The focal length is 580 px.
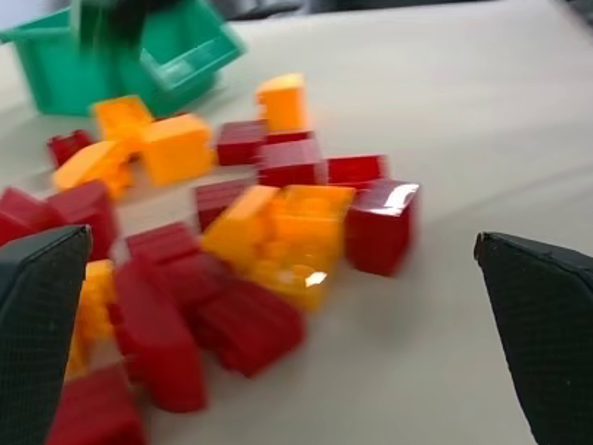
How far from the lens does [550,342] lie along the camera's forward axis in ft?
0.274

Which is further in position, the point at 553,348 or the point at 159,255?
the point at 159,255

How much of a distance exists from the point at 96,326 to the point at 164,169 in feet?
0.494

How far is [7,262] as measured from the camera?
7.3 cm

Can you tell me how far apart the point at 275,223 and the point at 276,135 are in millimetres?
104

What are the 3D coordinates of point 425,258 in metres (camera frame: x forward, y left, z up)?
(0.279, -0.060, -0.017)

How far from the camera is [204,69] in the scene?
0.479 m

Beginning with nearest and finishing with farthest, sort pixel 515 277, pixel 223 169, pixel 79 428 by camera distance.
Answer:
pixel 515 277 < pixel 79 428 < pixel 223 169

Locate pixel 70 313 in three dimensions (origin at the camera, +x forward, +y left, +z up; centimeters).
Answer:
(9.0, 3.7, -1.5)

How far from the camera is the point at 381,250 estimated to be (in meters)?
0.258

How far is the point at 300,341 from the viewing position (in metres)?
0.224

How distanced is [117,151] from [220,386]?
0.639 ft

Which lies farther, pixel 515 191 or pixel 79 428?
pixel 515 191

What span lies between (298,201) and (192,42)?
293mm

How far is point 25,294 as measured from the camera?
70 mm

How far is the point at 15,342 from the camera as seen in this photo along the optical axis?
67 mm

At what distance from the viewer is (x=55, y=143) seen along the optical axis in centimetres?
39.1

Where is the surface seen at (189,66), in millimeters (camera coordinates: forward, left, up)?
(477, 90, 133)

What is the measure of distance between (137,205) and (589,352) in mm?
303

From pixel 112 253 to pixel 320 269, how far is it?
0.391ft

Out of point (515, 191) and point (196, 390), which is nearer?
point (196, 390)

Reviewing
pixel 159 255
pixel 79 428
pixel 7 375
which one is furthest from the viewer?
pixel 159 255

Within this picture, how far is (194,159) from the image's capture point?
1.183ft
